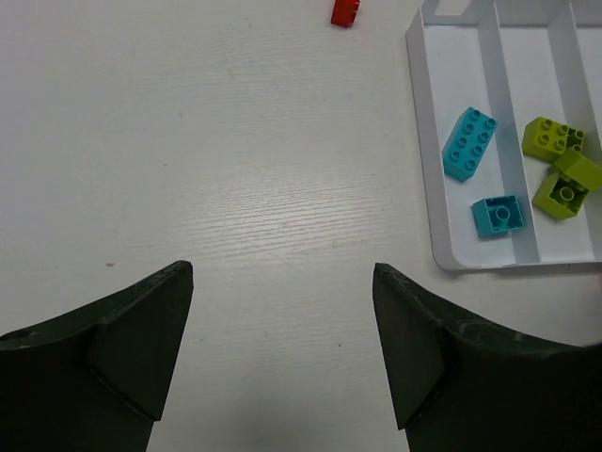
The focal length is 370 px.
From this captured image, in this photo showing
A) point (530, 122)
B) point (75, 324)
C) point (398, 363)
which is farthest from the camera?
point (530, 122)

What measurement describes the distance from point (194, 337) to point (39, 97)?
267 mm

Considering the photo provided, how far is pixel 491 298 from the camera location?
33.7 centimetres

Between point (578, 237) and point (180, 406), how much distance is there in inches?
15.63

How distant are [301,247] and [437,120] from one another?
187 millimetres

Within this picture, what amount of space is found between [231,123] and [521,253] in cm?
29.5

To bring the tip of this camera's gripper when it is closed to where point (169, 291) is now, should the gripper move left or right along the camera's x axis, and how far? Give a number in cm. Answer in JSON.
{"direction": "left", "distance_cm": 3.7}

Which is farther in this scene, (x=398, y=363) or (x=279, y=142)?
(x=279, y=142)

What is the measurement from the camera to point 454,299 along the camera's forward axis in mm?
334

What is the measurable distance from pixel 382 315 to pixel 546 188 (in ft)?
0.988

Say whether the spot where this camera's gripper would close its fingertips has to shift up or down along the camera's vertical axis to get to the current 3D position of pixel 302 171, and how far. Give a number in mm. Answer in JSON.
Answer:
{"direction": "up", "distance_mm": 71}

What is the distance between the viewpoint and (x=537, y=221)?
1.157 feet

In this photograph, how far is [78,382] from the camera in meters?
0.073

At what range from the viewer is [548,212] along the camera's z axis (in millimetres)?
348

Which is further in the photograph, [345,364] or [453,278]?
[453,278]

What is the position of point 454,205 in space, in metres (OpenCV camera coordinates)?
(0.153, -0.023, 0.349)

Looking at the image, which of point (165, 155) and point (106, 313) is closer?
point (106, 313)

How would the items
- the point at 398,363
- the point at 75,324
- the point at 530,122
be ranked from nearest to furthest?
the point at 75,324 → the point at 398,363 → the point at 530,122

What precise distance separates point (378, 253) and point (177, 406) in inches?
8.48

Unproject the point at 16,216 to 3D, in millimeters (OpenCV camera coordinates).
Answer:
(-244, -12, 321)

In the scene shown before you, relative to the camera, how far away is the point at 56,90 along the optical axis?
34.5cm

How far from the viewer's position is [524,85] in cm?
38.0

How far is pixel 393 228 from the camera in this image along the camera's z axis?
0.343 meters

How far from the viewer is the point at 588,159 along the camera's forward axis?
31.8cm

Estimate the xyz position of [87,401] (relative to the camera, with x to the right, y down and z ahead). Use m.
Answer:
(-0.043, 0.036, 0.076)

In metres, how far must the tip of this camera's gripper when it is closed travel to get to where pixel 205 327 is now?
0.192

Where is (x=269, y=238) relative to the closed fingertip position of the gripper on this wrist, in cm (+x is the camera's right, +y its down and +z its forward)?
(-1.7, -0.9, 18.3)
